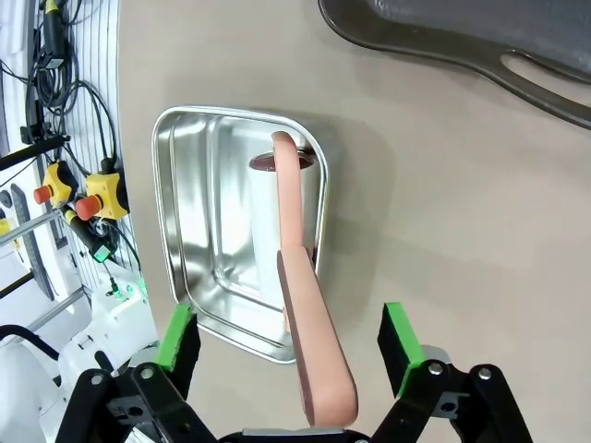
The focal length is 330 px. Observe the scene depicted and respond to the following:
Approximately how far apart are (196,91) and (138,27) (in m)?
0.097

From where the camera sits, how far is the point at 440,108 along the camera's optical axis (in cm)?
17.9

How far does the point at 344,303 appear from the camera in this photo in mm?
267

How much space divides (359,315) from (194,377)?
30.4 cm

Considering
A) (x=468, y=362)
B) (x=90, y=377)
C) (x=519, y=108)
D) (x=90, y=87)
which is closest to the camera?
(x=90, y=377)

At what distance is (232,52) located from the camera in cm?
22.0

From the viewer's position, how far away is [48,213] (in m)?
0.699

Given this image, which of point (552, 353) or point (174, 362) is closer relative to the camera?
point (174, 362)

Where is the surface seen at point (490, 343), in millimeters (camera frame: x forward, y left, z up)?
(222, -152, -91)

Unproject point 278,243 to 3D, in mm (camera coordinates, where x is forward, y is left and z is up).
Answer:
(206, 11, -10)

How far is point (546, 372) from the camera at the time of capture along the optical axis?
20.6 centimetres

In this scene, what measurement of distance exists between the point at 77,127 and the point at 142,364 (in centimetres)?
66.7

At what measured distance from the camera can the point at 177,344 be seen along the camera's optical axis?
0.107 m

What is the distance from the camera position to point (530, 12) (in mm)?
127

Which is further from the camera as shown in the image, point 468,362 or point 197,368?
point 197,368

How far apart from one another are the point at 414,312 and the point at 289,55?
20.7 cm

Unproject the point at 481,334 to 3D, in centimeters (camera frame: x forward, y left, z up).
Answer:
(22.2, -14.2, -8.2)

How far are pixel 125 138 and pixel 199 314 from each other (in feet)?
0.624

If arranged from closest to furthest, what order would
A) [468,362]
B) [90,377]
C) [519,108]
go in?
[90,377] → [519,108] → [468,362]

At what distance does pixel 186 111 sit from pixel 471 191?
0.600 ft

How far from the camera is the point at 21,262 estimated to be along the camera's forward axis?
1030 mm

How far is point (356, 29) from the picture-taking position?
160 millimetres

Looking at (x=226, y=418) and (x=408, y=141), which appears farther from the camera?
(x=226, y=418)
